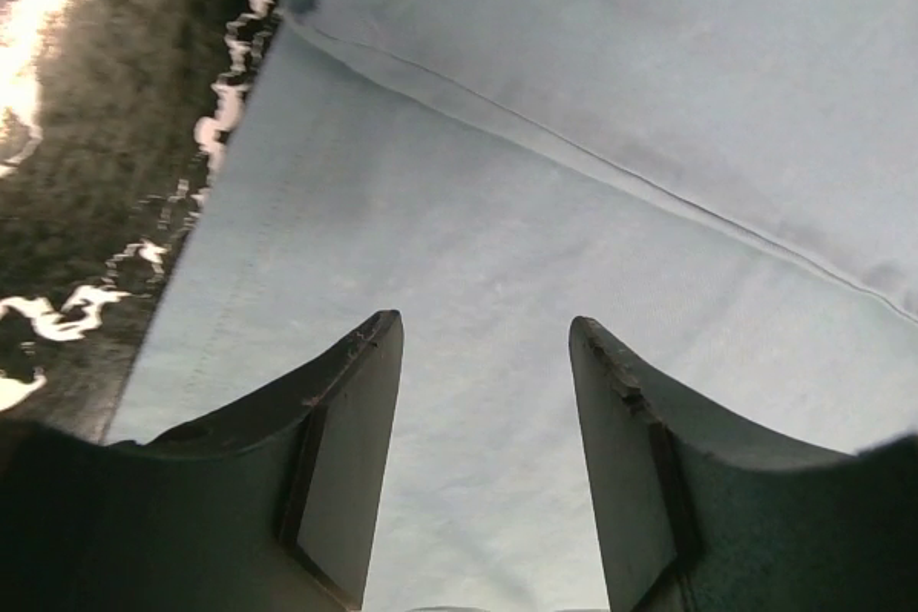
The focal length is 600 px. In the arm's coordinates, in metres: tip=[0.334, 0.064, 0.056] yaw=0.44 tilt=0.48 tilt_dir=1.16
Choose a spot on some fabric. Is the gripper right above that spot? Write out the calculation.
Fabric: pixel (747, 51)
Where the gripper would land: (434, 241)
Offset right in the image: about 0.101 m
Offset up in the image: about 0.051 m
Image right, in the arm's axes = (cos(yaw), sin(yaw)) = (cos(0.44), sin(0.44)) = (0.905, 0.426)
Image up, in the arm's axes = (-sin(yaw), cos(yaw)) = (-0.426, 0.905)
Move = offset right * image right + offset up * image up = 0.101 * (0.905, 0.426) + 0.051 * (-0.426, 0.905) = (0.070, 0.089) m
New position = tip + move = (0.334, 0.064) + (0.070, 0.089) = (0.404, 0.153) m
Length of the move = sqrt(0.070^2 + 0.089^2) = 0.113 m
Lined up (within 0.02 m)? 0.113 >= 0.02, so no
